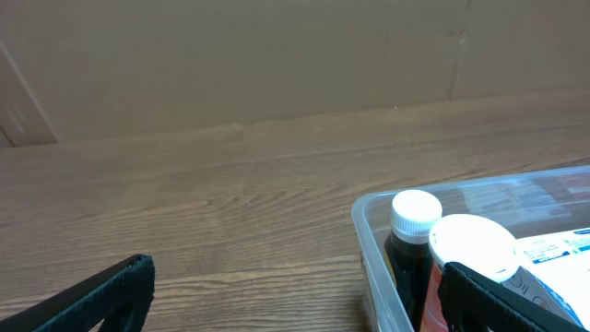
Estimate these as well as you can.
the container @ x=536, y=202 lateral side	right
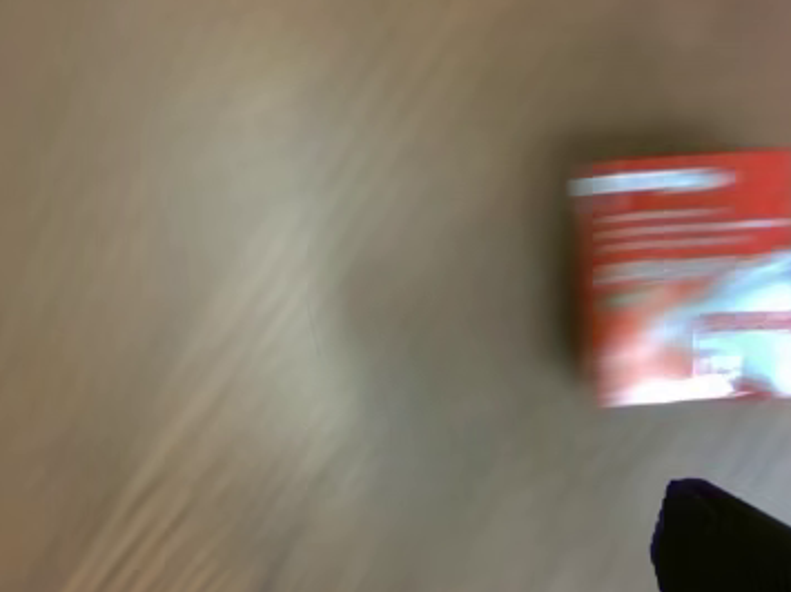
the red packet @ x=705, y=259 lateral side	right
